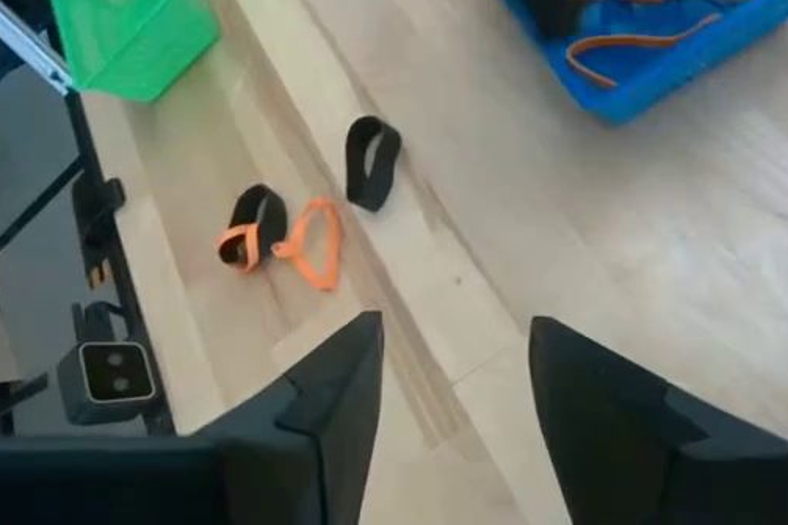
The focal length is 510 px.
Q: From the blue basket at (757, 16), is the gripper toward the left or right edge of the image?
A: Left.
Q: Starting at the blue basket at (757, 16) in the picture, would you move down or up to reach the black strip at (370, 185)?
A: Down.
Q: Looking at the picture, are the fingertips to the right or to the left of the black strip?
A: Right.
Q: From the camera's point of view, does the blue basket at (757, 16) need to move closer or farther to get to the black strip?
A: Farther.
